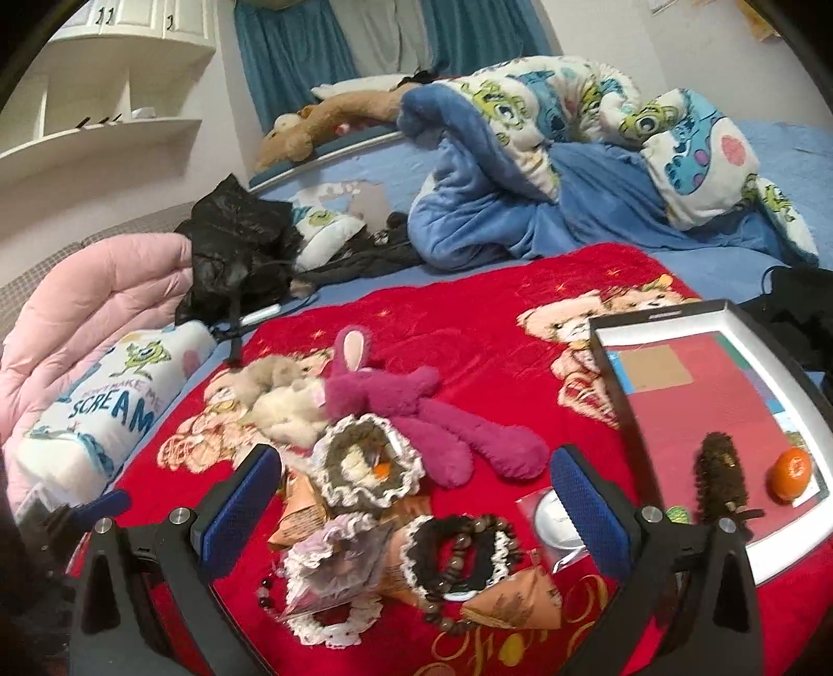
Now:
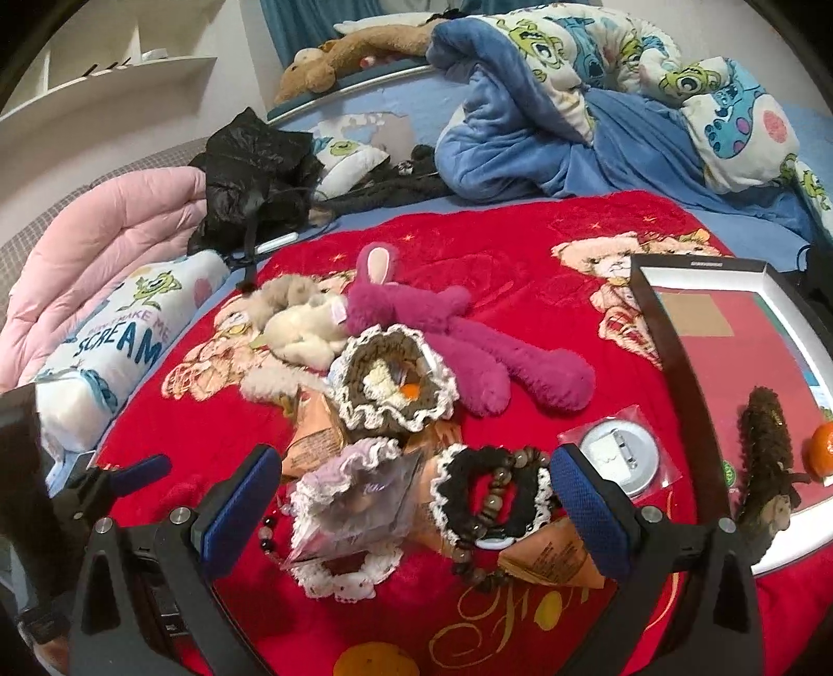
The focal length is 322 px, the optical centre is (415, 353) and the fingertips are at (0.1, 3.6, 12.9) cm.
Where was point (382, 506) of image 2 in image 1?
[360, 569]
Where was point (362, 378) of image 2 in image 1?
[340, 462]
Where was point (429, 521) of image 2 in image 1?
[402, 580]
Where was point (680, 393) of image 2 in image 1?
[633, 450]
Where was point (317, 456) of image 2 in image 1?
[304, 529]
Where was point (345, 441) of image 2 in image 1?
[327, 516]
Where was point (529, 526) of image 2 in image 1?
[489, 580]
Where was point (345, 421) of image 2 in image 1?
[327, 499]
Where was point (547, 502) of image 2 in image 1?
[504, 559]
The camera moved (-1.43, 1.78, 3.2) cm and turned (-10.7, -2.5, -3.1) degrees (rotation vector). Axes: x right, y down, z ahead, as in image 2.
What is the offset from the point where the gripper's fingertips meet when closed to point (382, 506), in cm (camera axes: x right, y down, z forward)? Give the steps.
Match in image 1: (360, 569)
Lens distortion: too large to triangulate
Depth by eye ≈ 14.7 cm
Right of the camera ≈ -1.6 cm
Down from the camera ≈ 7.7 cm
From the fingertips = (right, down, depth) − fingertips = (-1.6, 7.7, 14.7) − (0.1, 3.6, 12.9) = (-1.7, 4.1, 1.8) cm
Would the fingertips close on that exact spot? no
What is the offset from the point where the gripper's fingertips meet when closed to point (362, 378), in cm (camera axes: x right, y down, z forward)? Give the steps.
Match in image 1: (340, 462)
Lens distortion: too large to triangulate
Depth by eye ≈ 19.8 cm
Right of the camera = (x − centre x) × depth / focal length = (362 − 415) × 19.8 / 322 = -3.3 cm
Down from the camera = (y − centre y) × depth / focal length = (378 − 353) × 19.8 / 322 = 1.5 cm
From the fingertips = (right, down, depth) − fingertips = (-3.3, 1.5, 19.8) − (0.1, 3.6, 12.9) = (-3.4, -2.1, 6.9) cm
Would the fingertips close on that exact spot? no
